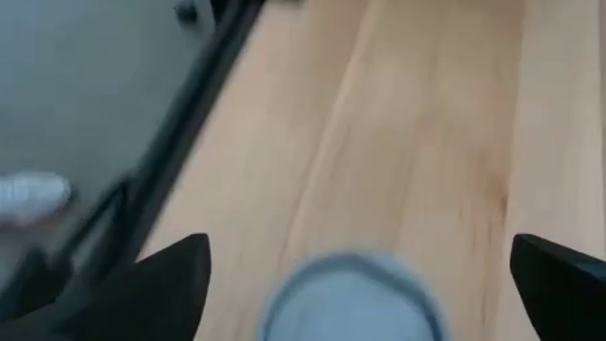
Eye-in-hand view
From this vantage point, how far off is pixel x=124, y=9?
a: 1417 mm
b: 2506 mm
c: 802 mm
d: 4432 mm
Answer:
a
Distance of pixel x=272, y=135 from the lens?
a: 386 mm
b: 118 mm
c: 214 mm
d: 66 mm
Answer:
c
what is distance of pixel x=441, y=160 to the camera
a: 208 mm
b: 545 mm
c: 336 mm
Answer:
a
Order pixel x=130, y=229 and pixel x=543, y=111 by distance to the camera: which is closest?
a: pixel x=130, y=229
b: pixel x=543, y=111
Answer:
a
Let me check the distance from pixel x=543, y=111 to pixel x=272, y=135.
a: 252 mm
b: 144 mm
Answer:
b
